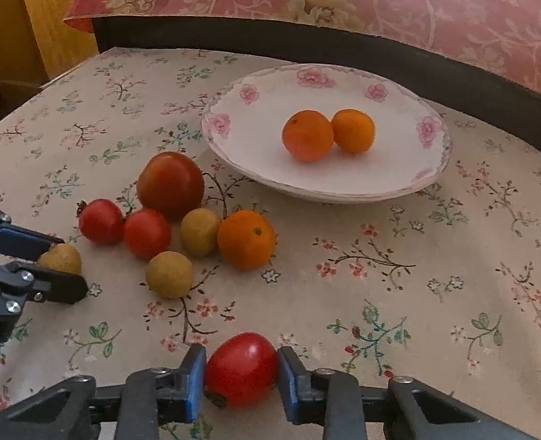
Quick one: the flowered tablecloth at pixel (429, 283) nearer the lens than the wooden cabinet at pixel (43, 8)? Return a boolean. true
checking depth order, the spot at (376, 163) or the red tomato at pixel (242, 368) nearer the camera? Of the spot at (376, 163) and the red tomato at pixel (242, 368), the shallower in depth is the red tomato at pixel (242, 368).
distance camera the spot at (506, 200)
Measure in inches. The spot at (506, 200) appears at a camera distance of 9.6 in.
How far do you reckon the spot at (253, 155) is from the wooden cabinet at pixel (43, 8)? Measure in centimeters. The real-world distance between the spot at (253, 155) and the wooden cabinet at pixel (43, 8) is approximately 78.4 cm.
